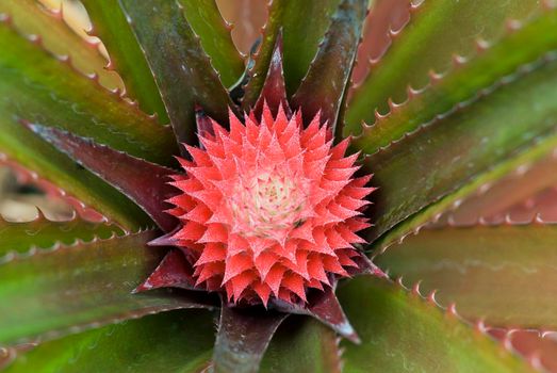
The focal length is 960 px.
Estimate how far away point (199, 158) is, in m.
0.34
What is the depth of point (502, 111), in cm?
30.2
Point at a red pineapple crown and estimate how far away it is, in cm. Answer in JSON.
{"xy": [268, 207], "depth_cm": 31.5}
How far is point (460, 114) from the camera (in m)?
0.31
